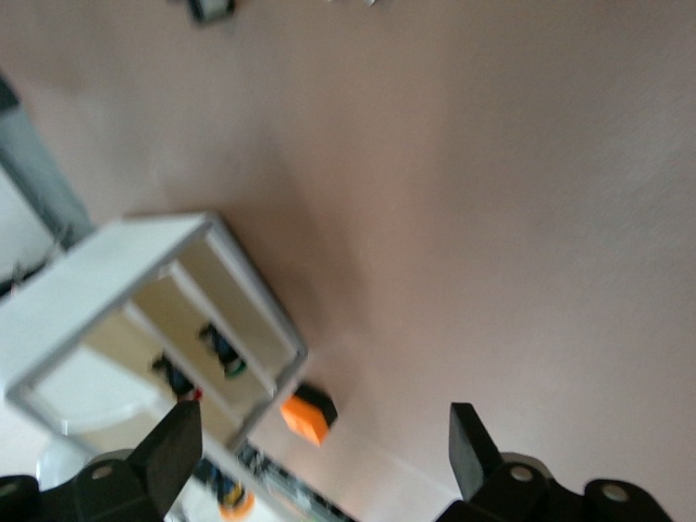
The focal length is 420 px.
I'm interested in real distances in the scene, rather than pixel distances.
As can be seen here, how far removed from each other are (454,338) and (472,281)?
0.307 ft

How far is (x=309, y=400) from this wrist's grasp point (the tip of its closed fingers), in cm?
64.4

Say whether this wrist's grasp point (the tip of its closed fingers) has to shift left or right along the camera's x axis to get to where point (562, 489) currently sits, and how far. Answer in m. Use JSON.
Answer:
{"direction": "right", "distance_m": 0.064}

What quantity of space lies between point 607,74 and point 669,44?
27 mm

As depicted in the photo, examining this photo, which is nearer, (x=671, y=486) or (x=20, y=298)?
(x=671, y=486)

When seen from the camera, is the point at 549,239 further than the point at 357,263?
No

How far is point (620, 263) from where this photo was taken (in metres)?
0.28

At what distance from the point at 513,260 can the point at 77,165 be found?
29.42 inches

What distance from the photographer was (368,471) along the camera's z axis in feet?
3.10

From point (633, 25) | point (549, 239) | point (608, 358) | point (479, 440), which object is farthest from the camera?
point (608, 358)

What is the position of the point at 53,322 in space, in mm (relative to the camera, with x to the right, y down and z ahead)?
(-325, 62, 457)

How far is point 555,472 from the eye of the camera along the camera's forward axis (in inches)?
19.89

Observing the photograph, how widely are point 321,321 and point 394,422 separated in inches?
8.95

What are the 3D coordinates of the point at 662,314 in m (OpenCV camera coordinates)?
(0.217, 0.034, 0.291)

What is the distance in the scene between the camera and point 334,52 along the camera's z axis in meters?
0.30

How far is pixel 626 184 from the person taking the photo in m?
0.25

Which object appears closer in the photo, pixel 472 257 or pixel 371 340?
pixel 472 257

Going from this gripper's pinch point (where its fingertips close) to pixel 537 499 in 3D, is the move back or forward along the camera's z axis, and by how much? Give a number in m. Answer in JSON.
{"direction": "back", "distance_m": 0.068}

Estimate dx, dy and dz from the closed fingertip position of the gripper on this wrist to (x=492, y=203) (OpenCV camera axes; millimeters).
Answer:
(114, -108, 147)

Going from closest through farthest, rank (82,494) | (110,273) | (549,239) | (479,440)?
(82,494) < (479,440) < (549,239) < (110,273)

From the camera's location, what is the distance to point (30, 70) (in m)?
0.59

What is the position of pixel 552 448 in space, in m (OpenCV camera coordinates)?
(0.228, 0.207, 0.472)

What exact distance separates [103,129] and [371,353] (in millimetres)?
486

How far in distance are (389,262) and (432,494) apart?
0.60 m

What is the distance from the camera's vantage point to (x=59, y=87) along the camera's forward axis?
22.74 inches

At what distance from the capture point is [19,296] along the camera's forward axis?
1.902 ft

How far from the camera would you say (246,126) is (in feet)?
1.35
